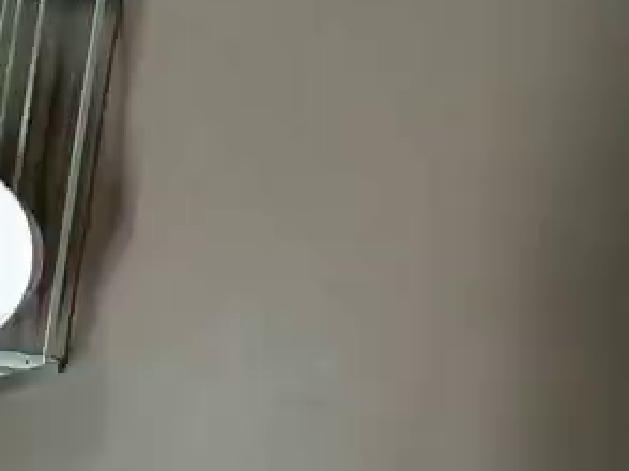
**Depth to pixel column 31, row 16, please.**
655 mm

**i need the depth for pixel column 576, row 450**
595 mm

**Depth estimate for pixel column 304, row 31, please.**
636 mm

